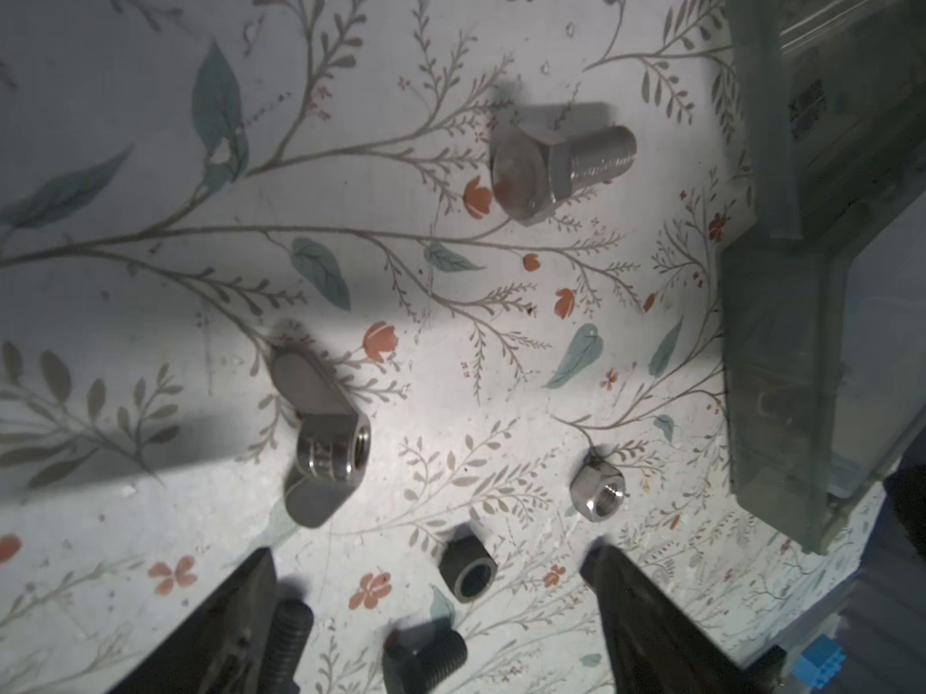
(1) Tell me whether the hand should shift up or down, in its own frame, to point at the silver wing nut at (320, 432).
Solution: Up.
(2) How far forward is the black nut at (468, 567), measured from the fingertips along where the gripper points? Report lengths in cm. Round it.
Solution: 4 centimetres.
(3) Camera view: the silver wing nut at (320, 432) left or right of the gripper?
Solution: Left.
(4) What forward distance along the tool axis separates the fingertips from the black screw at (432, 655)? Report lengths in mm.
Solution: 30 millimetres.
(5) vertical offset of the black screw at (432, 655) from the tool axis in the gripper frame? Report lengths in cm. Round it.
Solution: 9 centimetres down.
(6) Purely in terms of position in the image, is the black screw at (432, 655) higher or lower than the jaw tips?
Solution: The black screw at (432, 655) is lower in the image.
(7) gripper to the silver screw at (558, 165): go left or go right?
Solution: Right.
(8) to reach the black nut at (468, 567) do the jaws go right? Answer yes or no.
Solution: Yes.
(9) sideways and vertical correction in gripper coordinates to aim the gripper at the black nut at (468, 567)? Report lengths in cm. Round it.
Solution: 1 centimetre right, 6 centimetres down.
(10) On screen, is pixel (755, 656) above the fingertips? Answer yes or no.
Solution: No.
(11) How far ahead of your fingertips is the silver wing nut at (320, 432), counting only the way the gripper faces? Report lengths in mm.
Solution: 24 millimetres.
